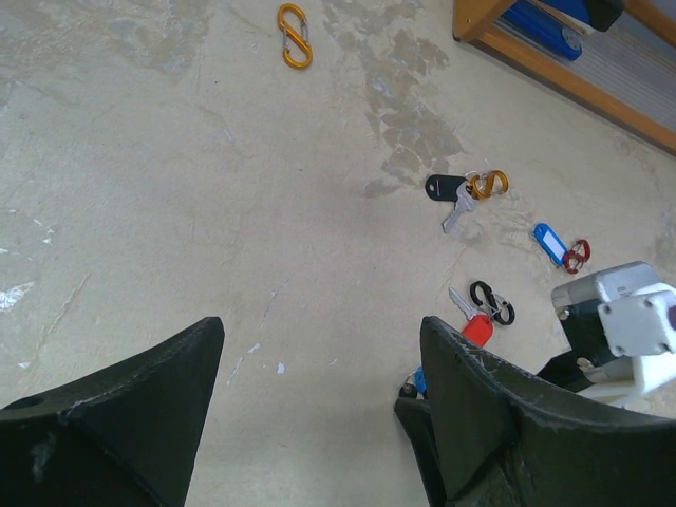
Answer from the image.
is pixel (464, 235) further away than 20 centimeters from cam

Yep.

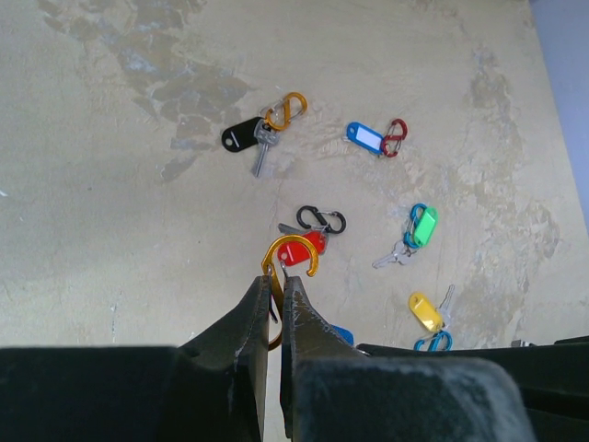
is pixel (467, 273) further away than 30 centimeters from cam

Yep.

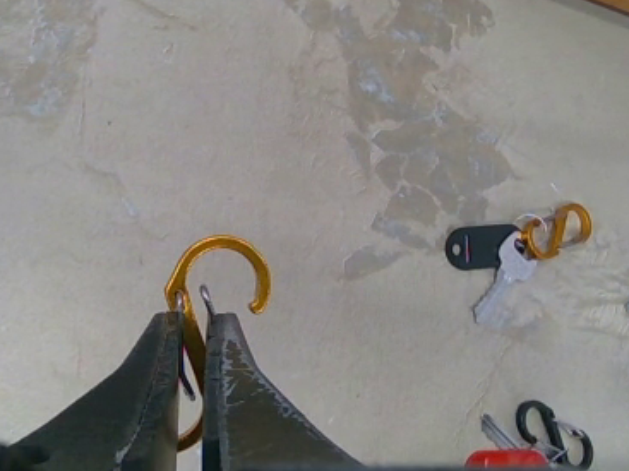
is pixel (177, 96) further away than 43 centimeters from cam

Nope.

